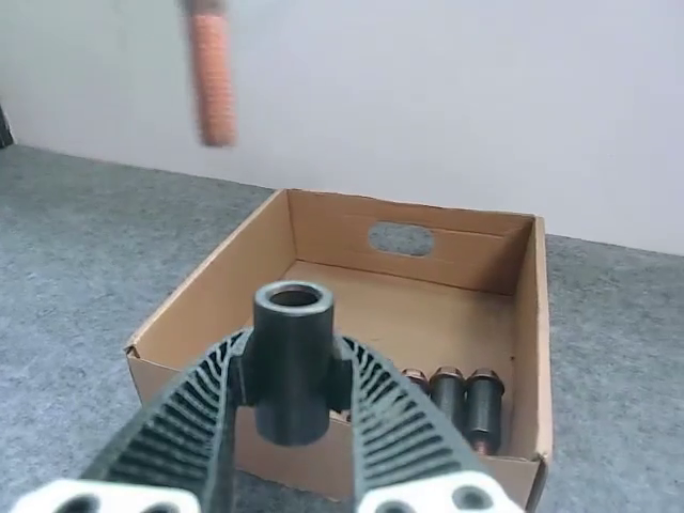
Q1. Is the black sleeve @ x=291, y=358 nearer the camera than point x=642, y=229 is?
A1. Yes

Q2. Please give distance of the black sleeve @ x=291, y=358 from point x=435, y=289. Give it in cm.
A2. About 27cm

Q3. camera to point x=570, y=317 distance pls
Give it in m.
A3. About 0.34m

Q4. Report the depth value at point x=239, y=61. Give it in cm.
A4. About 48cm

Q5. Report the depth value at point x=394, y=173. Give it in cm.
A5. About 47cm

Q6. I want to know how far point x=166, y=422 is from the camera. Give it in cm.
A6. About 9cm

